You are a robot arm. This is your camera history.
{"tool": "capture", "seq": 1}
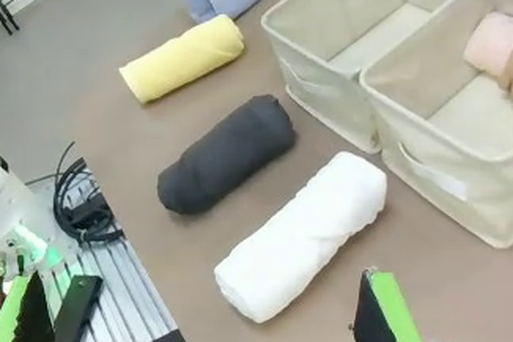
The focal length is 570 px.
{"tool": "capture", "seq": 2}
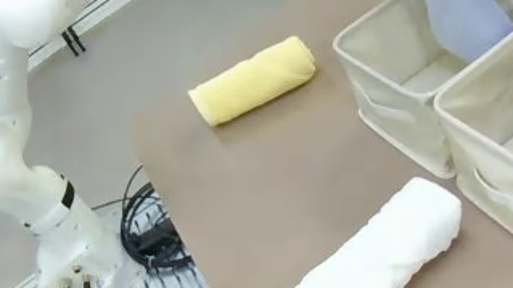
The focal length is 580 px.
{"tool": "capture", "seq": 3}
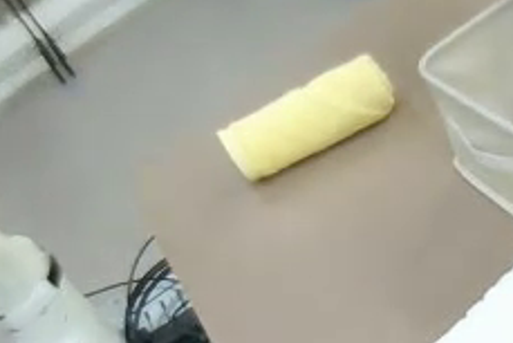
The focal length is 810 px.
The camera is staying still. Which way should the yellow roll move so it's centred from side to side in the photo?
Left
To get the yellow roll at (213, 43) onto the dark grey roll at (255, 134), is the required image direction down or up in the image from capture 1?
Down
